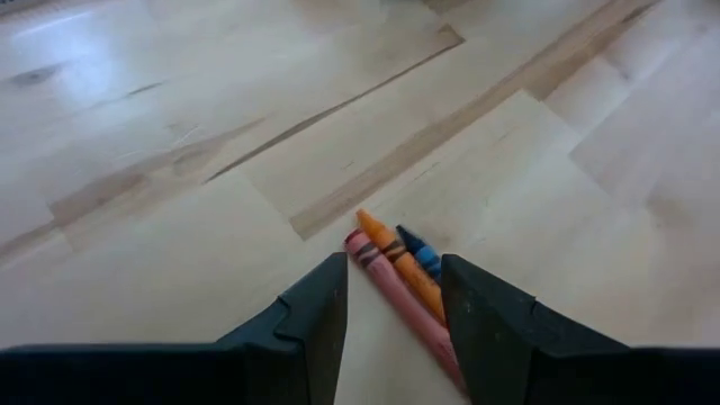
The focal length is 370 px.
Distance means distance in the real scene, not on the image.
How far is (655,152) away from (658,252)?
2.59 inches

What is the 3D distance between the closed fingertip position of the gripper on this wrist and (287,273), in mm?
45

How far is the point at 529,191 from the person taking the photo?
172 mm

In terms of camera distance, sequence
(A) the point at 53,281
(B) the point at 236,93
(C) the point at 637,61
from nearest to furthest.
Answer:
1. (A) the point at 53,281
2. (B) the point at 236,93
3. (C) the point at 637,61

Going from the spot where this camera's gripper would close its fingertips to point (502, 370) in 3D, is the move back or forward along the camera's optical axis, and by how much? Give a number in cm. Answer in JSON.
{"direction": "back", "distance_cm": 3.9}

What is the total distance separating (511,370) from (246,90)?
0.155 meters

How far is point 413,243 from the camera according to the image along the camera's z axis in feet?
0.468

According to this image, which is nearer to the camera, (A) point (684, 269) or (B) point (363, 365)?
(B) point (363, 365)

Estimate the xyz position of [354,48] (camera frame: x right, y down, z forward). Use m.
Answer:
(-0.004, -0.084, 0.195)

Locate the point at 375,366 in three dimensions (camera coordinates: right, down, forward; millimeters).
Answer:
(4, 55, 125)

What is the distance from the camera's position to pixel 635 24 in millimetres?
262

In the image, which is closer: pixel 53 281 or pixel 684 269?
pixel 53 281

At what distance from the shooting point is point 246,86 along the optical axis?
170 mm

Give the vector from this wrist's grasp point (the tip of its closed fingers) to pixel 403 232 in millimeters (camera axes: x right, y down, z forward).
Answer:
(6, -9, 36)

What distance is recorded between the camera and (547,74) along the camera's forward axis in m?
0.215

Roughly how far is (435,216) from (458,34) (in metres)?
0.126

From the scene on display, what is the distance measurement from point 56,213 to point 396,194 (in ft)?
0.417

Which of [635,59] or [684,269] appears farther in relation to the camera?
[635,59]

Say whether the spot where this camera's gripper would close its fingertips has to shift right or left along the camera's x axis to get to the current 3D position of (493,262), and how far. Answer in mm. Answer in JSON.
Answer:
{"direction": "right", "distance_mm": 44}

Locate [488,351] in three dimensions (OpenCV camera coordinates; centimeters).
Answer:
(2.6, 3.0, 7.6)

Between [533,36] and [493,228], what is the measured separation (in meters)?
0.148

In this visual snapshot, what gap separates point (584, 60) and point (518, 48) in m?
0.047

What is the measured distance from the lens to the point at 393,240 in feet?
0.462

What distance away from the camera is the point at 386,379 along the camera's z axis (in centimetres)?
12.3

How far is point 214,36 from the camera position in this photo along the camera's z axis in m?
0.181

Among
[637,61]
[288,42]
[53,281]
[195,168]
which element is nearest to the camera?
[53,281]

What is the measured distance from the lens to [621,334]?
147mm
